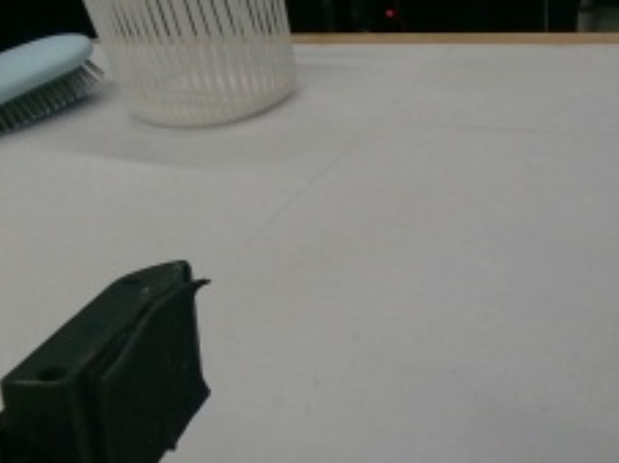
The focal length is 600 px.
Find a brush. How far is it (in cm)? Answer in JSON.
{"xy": [34, 80], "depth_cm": 41.9}
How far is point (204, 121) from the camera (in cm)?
38.0
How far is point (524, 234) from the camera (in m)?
0.24
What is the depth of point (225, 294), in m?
0.24
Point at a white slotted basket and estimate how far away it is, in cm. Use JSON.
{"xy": [187, 9], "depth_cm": 33.5}
